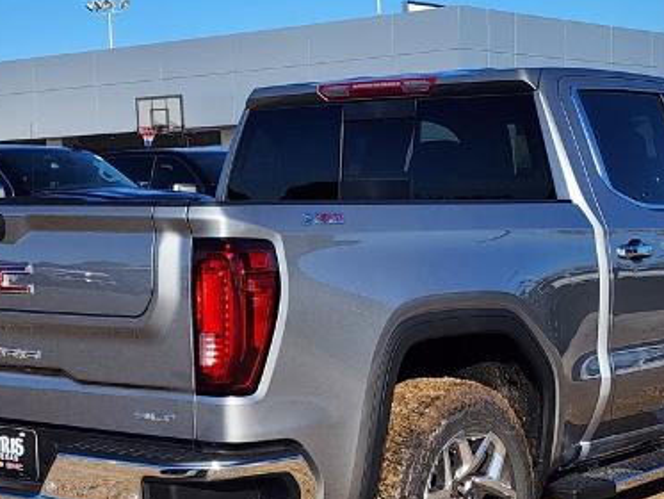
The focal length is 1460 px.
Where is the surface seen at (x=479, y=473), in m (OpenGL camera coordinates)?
(0.49, -0.74, -4.79)

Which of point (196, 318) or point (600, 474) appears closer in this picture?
point (196, 318)

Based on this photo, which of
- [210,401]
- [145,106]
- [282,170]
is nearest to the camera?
[210,401]

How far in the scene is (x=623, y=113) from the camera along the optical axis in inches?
232

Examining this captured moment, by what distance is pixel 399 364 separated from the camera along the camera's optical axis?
443 cm

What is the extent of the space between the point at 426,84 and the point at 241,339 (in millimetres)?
1987

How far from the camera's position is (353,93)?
590cm

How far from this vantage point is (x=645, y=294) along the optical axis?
547 cm

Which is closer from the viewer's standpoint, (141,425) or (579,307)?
(141,425)

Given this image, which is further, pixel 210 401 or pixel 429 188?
pixel 429 188

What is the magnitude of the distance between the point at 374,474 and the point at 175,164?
13039 millimetres

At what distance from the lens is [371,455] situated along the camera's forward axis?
432 cm

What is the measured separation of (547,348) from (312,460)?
3.89 ft

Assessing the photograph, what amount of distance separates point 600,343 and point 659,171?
3.25 feet

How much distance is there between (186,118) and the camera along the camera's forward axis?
156 feet

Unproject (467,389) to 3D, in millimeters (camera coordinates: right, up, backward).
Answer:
(442, -456, -4733)

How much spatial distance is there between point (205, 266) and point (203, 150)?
530 inches

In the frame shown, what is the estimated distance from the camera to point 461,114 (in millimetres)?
5601

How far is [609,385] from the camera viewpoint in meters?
5.29

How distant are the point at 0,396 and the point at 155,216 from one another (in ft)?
2.72

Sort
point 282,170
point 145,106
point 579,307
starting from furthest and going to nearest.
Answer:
point 145,106 > point 282,170 > point 579,307

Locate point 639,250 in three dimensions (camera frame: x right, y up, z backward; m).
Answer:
(1.16, 0.00, -5.46)

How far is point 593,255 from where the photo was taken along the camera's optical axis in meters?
5.23
